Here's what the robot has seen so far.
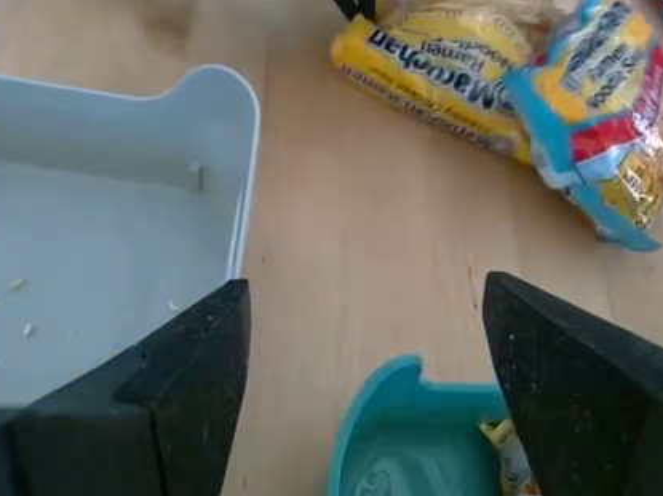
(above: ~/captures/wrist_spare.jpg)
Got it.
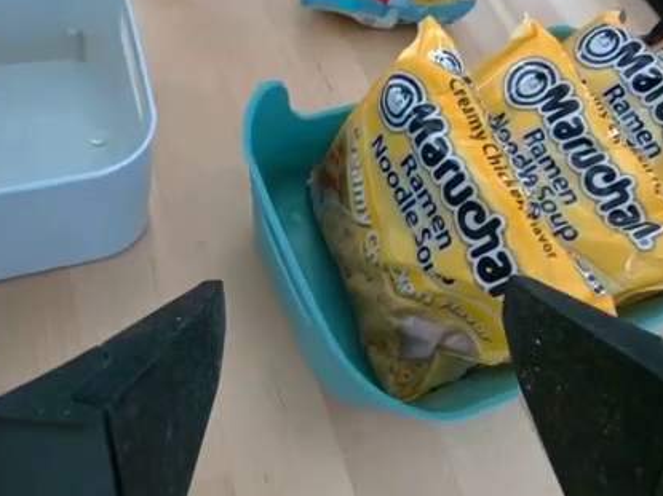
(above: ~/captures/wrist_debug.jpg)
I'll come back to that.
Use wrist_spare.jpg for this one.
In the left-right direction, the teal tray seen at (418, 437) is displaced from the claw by 31 mm to the right.
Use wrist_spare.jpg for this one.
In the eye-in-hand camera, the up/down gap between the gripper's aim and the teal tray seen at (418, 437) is 98 mm down.
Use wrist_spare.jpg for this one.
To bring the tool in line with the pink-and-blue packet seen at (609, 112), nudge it right.
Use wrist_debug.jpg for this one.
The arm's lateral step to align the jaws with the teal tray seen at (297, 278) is 16 mm to the left.
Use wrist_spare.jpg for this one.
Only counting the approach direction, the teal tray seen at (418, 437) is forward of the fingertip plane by 68 mm.
